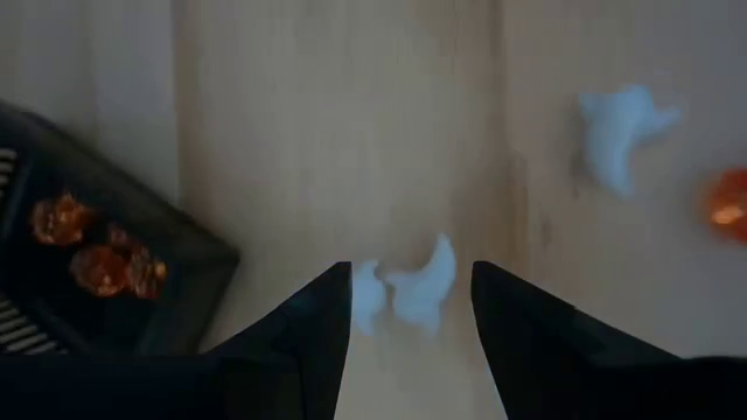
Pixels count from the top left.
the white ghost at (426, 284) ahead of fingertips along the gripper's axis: 2.3 centimetres
